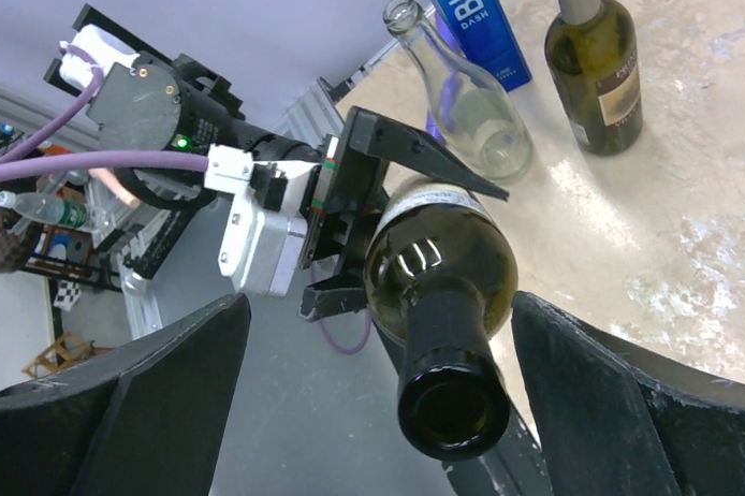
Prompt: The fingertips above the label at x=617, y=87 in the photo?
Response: No.

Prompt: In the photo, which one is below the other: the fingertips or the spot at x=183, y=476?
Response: The spot at x=183, y=476.

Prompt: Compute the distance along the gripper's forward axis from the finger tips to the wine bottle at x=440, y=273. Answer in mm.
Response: 39 mm.

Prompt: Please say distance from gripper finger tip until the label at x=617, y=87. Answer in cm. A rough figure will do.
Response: 39 cm.

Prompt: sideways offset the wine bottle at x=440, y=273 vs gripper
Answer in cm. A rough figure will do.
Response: Right by 3 cm.

